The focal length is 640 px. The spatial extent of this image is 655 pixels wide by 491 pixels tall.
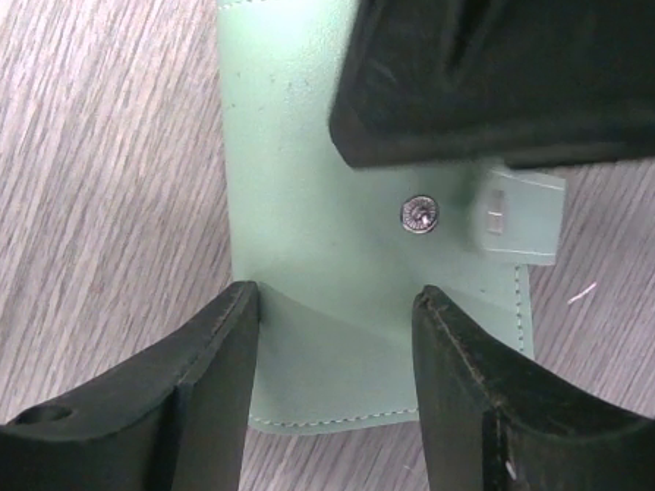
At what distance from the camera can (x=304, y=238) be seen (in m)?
0.145

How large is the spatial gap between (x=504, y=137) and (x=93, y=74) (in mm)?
116

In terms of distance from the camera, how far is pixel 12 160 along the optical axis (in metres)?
0.158

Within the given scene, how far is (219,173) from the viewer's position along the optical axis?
16.3 centimetres

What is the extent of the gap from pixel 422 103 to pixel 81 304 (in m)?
0.117

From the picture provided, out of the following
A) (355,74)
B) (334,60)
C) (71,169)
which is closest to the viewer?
(355,74)

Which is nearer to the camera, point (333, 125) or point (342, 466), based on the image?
point (333, 125)

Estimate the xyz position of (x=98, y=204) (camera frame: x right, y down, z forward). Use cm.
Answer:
(-5.8, -1.1, 16.3)

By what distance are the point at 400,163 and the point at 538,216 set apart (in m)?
0.060

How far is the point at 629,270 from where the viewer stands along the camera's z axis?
0.181 metres

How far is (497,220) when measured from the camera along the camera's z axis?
144 millimetres

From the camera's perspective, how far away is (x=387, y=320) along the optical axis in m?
0.150

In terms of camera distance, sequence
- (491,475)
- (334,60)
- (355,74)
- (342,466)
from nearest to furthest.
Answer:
(491,475) → (355,74) → (334,60) → (342,466)

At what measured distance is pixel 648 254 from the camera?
7.10 inches

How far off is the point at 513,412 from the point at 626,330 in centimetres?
13.0

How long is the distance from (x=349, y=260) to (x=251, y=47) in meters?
0.052

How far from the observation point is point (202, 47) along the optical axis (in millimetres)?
156

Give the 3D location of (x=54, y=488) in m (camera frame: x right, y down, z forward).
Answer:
(-0.021, 0.019, 0.051)

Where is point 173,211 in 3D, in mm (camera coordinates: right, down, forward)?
(-40, -9, 165)

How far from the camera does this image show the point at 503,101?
7.3 centimetres

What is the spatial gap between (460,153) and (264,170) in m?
0.065

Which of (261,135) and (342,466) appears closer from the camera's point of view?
(261,135)

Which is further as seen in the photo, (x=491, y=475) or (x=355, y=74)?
(x=355, y=74)
